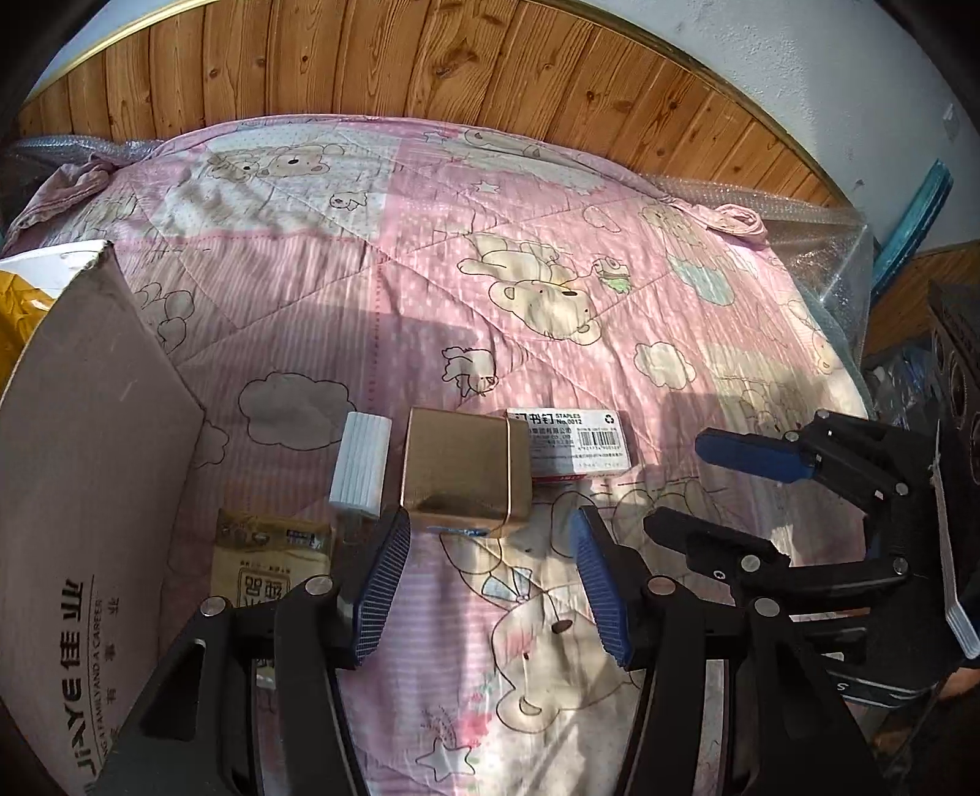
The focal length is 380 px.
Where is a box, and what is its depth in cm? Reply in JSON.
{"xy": [467, 465], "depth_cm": 14.7}
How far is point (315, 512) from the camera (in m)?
0.162
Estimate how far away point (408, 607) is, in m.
0.154
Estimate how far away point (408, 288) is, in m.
0.239
